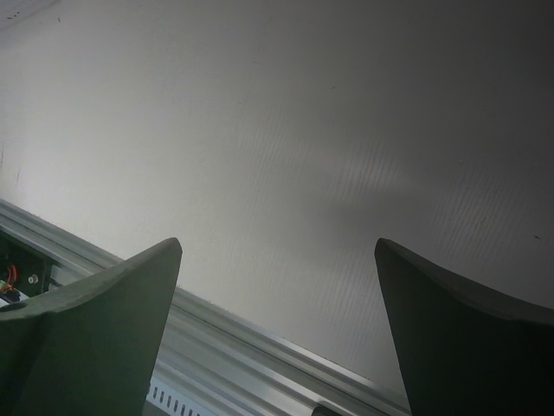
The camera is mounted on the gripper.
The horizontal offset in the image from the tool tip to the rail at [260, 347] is 0.7 in to the left.
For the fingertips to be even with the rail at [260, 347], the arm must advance 1.6 in.
